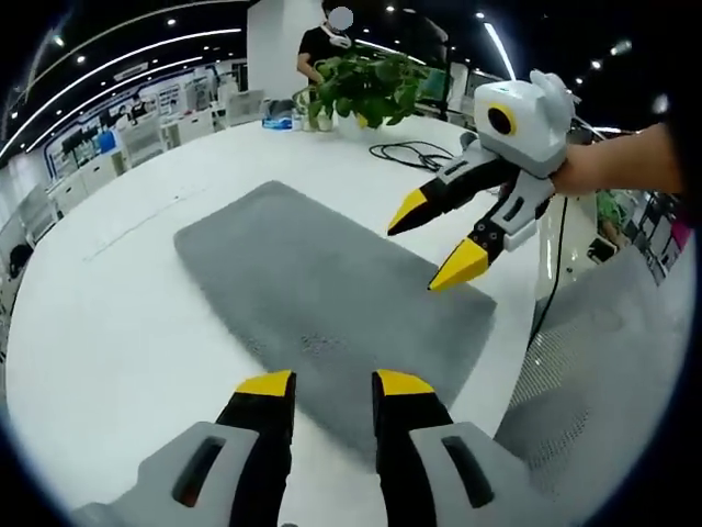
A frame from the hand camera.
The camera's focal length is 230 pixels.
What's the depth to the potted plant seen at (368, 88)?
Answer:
about 47.4 centimetres
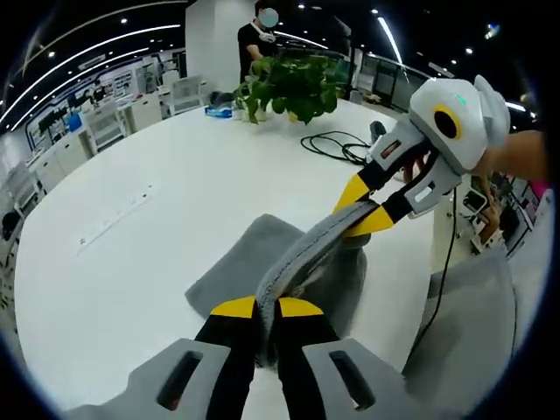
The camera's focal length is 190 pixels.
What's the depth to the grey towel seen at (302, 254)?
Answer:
about 12.6 centimetres
